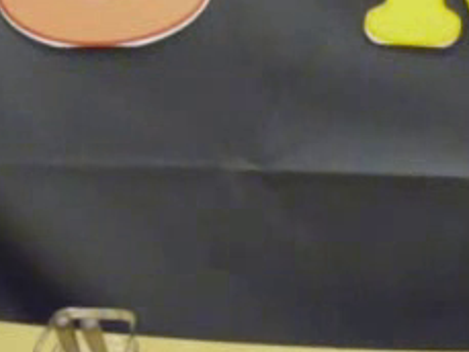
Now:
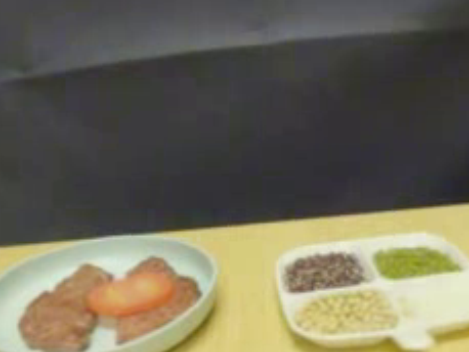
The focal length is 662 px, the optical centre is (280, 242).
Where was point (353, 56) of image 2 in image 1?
out of view
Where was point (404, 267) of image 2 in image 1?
out of view
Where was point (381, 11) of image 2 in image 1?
out of view
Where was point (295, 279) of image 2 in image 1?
out of view
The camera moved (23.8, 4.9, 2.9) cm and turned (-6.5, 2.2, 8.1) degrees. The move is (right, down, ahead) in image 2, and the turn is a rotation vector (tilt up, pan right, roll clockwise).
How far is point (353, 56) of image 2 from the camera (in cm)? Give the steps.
In image 1: out of view, so can't triangulate
Depth by eye ≈ 74.6 cm
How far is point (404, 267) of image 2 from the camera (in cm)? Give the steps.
In image 1: out of view, so can't triangulate
Depth by eye ≈ 56.5 cm
